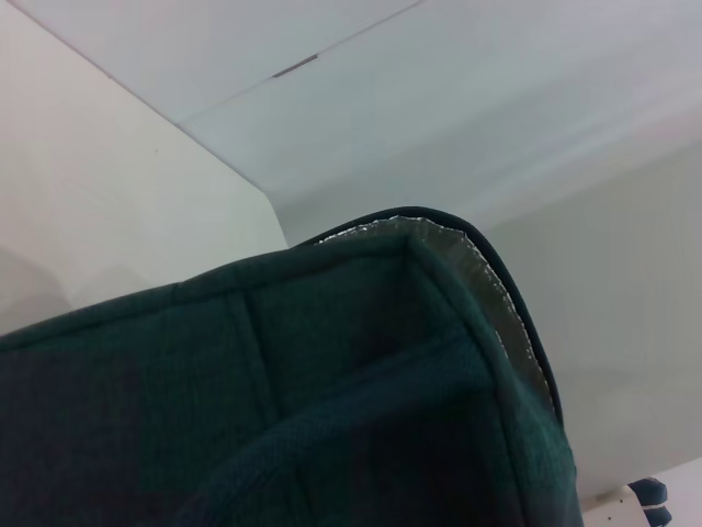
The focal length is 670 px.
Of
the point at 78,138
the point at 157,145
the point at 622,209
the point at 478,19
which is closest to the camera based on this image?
the point at 78,138

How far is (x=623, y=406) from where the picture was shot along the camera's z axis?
1.53 meters

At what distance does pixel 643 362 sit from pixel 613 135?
58.9cm

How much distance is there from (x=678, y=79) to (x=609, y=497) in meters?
0.97

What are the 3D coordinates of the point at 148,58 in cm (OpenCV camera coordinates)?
(-14.9, -15.8, 51.2)

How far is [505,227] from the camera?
155.1 cm

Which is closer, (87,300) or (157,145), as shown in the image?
(87,300)

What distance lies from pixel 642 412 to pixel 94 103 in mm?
1429

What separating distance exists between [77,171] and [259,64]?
21.7 centimetres

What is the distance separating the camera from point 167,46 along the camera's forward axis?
19.97 inches

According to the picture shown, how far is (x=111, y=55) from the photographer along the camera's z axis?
1.618ft

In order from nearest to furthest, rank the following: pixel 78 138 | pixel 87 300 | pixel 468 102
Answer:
pixel 87 300
pixel 78 138
pixel 468 102

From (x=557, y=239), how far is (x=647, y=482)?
623 millimetres

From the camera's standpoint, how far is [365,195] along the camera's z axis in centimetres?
101.8

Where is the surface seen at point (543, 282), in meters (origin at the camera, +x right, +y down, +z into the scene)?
(0.458, 0.038, 1.544)

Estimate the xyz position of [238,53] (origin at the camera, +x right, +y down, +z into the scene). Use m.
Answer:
(-0.086, -0.174, 0.548)

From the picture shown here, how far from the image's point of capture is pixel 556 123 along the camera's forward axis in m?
1.02

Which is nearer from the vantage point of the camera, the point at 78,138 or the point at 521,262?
the point at 78,138

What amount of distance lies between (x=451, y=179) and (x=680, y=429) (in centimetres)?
88.8

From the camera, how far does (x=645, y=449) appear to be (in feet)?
5.03

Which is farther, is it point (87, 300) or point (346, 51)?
point (346, 51)

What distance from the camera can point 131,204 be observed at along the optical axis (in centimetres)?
46.9

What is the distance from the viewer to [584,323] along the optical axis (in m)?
1.54
